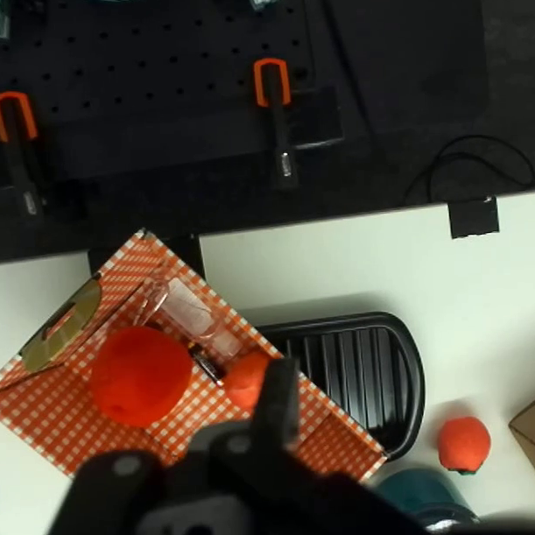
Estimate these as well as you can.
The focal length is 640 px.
Does the red fruit seen at (x=465, y=437) measure less than 2 cm from side to side? Write 1 for yes and 0 for no.

0

How far does the camera sit from the red fruit seen at (x=465, y=437)? Roughly is fine. Tell me briefly.

63 cm or so.

